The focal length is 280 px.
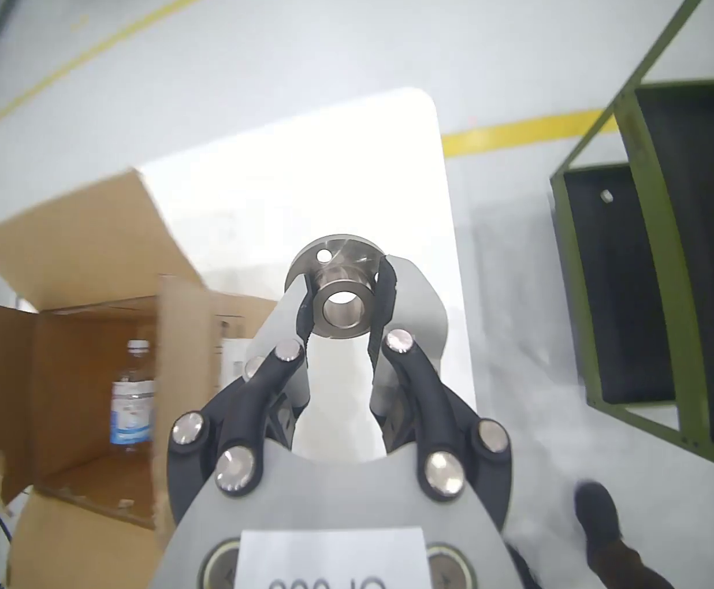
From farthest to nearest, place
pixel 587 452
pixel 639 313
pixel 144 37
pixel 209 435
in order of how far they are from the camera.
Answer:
pixel 144 37 → pixel 587 452 → pixel 639 313 → pixel 209 435

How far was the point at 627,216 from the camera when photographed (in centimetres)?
72.8

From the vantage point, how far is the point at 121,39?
152.8cm

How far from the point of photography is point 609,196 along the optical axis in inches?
29.34

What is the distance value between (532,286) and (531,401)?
36.5cm

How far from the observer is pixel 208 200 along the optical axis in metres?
0.473

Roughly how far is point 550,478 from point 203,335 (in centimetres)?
105.7

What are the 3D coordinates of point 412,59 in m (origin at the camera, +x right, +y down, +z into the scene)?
(0.238, -1.024, 1.107)

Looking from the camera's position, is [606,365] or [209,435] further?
[606,365]

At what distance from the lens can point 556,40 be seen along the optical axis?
986mm

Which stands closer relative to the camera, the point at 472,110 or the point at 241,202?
the point at 241,202

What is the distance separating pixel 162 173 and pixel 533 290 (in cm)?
106.9

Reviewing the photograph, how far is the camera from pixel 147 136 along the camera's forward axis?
53.80 inches

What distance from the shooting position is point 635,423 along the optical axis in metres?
0.545

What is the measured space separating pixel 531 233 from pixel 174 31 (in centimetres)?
224.8

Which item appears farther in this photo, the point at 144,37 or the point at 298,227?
the point at 144,37

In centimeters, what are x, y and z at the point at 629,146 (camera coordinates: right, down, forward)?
(53.2, -28.5, 48.9)

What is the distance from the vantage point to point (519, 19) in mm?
1025

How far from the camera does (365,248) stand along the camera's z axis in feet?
0.428

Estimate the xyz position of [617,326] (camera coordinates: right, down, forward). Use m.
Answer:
(0.679, 0.085, 0.701)

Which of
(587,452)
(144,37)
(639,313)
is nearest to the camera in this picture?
(639,313)

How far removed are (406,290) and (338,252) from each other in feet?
0.141

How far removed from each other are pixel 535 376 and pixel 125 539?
1.003 metres
